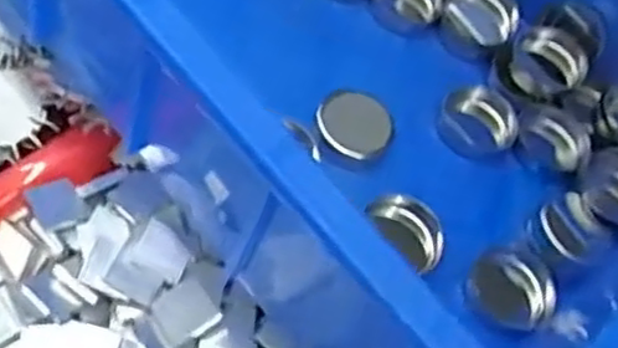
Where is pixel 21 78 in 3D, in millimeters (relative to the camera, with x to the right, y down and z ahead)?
(-123, -41, 334)

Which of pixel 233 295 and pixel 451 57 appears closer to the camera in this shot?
pixel 233 295

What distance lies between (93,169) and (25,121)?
3.9cm

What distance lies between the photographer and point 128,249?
0.298m

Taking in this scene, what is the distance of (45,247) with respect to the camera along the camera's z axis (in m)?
0.301

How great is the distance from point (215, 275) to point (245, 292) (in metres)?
0.013

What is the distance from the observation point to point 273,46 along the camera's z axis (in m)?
0.305

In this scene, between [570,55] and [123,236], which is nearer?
[123,236]

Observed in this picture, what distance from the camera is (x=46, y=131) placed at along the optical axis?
331 mm

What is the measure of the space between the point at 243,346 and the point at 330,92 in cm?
9.9

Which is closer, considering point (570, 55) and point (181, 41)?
point (181, 41)

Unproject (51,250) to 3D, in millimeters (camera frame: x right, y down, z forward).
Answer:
(-100, 29, 300)

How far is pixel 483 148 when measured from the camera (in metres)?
0.314

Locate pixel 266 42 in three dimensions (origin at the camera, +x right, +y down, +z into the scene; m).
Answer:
(-0.017, -0.050, 0.305)

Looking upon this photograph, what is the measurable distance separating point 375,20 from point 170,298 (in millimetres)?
142

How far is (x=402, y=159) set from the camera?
29.7cm

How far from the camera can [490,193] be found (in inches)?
11.81

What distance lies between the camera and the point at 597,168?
307 millimetres

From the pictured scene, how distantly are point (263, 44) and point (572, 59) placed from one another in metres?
0.131

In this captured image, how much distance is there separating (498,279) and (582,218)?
3.9 centimetres

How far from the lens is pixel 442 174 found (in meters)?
0.300
